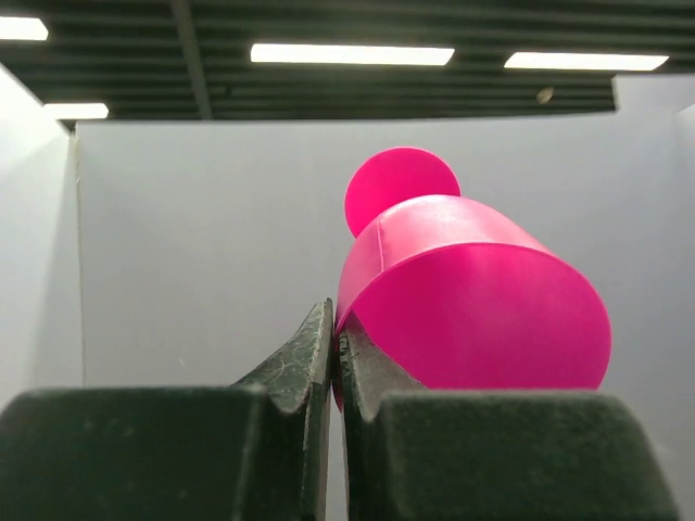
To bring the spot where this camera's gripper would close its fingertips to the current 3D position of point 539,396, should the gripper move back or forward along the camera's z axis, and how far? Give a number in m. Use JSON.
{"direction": "back", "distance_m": 0.116}

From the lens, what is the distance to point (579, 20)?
2439 millimetres

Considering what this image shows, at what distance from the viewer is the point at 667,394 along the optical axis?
33.18 inches

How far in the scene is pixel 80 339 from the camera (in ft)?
2.074

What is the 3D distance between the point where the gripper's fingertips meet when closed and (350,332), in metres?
0.032

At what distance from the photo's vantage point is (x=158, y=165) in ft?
2.359

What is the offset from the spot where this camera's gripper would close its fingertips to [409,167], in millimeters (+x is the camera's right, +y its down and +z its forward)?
(45, -77, 111)

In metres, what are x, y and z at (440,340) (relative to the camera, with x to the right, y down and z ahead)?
(0.041, 0.031, 0.172)

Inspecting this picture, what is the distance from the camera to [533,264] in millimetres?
151

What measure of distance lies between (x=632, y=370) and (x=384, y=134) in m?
0.677

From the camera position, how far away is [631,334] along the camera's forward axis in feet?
2.776

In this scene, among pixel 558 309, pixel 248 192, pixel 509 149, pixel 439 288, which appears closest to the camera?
pixel 558 309

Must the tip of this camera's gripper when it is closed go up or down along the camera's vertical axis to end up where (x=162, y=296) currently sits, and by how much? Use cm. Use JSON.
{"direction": "down", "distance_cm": 3.5}

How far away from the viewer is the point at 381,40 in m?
2.437

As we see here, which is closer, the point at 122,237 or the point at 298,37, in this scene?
the point at 122,237

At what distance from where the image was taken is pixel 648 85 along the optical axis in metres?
1.299

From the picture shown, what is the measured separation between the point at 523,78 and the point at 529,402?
3485 mm

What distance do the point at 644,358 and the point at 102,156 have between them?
3.541 feet

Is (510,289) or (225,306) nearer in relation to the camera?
(510,289)

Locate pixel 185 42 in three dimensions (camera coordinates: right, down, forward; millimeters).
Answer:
(-790, -1129, 2159)

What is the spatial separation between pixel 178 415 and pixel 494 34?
9.684ft

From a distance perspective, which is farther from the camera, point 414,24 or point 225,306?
point 414,24

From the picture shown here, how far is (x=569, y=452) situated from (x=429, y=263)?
0.154 m

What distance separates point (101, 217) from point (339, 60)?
217.9 cm

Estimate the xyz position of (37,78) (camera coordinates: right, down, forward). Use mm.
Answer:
(-1715, -1049, 2387)

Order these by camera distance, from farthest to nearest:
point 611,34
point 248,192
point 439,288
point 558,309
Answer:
point 611,34
point 248,192
point 439,288
point 558,309

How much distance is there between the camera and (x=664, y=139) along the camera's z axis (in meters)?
0.911
